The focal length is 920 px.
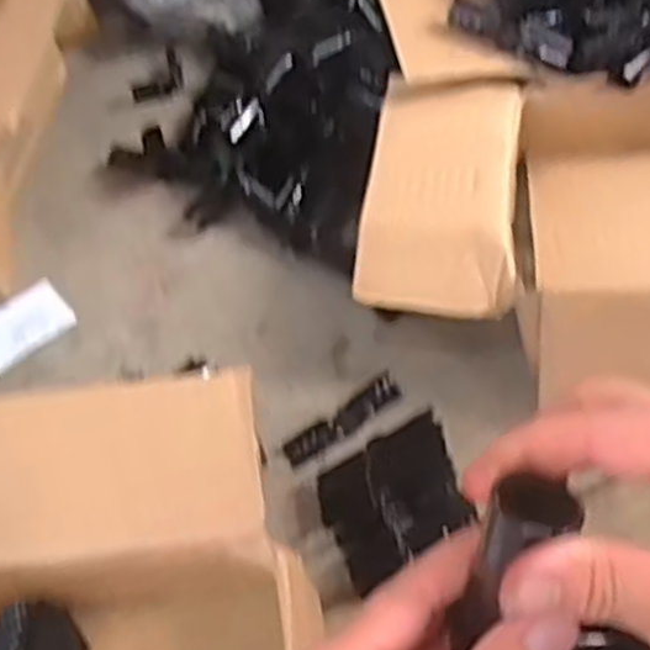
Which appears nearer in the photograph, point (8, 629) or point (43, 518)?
point (43, 518)

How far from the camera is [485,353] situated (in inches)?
35.77

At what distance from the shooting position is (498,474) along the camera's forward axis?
0.306 metres

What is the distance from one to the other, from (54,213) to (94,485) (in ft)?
1.578

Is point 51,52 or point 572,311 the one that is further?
point 51,52

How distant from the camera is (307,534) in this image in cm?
87.2

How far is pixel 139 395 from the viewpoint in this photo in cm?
73.9

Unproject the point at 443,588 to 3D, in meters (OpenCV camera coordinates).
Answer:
(0.041, 0.091, 0.318)

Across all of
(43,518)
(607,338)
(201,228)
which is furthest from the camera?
(201,228)

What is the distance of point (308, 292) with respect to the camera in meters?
1.002

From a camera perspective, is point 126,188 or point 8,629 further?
point 126,188

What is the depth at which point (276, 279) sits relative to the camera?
1.016m

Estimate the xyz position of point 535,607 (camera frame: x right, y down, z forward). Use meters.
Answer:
(0.063, 0.084, 0.272)

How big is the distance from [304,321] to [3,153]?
340mm

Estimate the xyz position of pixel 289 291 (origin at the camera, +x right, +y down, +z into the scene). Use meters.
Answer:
(-0.038, -0.036, 1.008)

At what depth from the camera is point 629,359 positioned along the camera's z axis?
2.651ft

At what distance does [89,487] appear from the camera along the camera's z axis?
0.730 meters

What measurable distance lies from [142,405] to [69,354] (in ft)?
0.973

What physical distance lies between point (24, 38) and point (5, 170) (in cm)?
13.0

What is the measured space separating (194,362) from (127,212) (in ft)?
0.772

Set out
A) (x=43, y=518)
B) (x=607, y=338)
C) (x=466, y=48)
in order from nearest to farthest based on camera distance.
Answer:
(x=43, y=518), (x=607, y=338), (x=466, y=48)

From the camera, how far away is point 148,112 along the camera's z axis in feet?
3.790

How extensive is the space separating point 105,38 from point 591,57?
682mm
